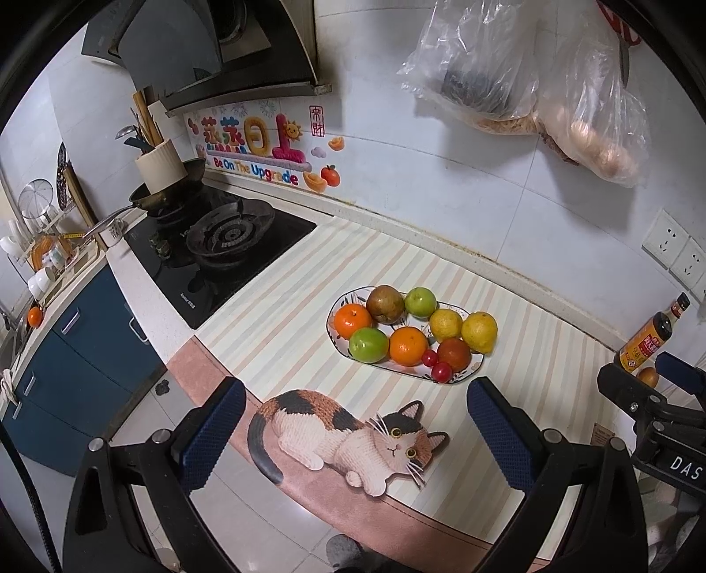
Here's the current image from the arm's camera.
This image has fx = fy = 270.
### To drag a cursor across this photo from the brown fruit at [386, 303] to the gas stove at [236, 235], which way would you move the mouse, right or left?
Left.

### Sorting items by how far they are from the camera, closest first, does the brown fruit at [386, 303] come after the gas stove at [236, 235]?
No.

### If a depth image from this camera shows near things brighter, would the brown fruit at [386, 303] appear brighter than the gas stove at [236, 235]?
Yes.

### If crop_x is updated from the brown fruit at [386, 303]'s center x to the gas stove at [236, 235]'s center x, does the crop move toward the right or left?
Left.

